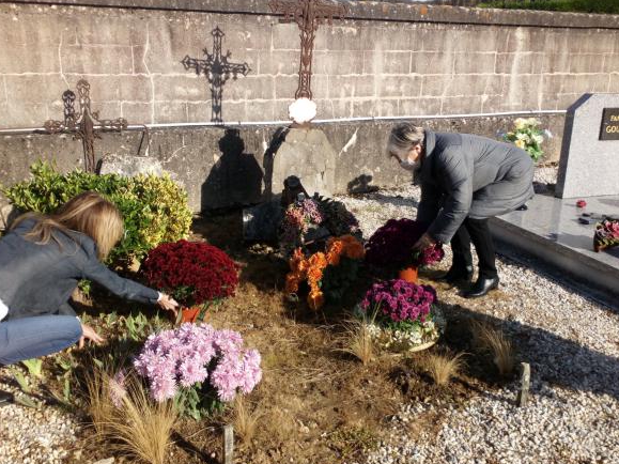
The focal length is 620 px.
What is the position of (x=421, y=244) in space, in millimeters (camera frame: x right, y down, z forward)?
(914, 100, 5018)

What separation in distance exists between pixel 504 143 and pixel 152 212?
3.28m

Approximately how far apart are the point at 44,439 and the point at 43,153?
443 centimetres

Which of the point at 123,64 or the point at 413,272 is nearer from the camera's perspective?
the point at 413,272

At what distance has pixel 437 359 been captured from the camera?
436 centimetres

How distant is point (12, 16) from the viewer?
290 inches

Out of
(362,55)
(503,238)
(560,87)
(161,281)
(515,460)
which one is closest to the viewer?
(515,460)

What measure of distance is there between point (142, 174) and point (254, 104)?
3207 mm

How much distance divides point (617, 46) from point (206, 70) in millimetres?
8388

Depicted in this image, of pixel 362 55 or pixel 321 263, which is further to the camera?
pixel 362 55

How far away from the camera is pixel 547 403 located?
409 cm

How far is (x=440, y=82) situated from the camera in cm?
1063

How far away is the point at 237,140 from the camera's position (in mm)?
8263

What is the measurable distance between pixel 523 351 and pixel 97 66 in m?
6.23

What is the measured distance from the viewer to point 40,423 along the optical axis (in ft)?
12.7

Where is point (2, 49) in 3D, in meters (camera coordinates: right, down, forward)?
(-3.61, -2.15, 7.41)

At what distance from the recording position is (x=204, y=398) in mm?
3885

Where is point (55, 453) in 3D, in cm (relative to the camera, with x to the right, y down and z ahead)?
(-145, 127, 359)

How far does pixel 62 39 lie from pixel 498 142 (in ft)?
17.9

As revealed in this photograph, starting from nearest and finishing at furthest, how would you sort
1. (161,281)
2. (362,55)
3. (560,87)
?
(161,281) < (362,55) < (560,87)

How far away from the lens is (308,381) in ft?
14.3

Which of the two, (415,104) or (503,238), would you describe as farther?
(415,104)

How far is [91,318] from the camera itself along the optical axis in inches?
203
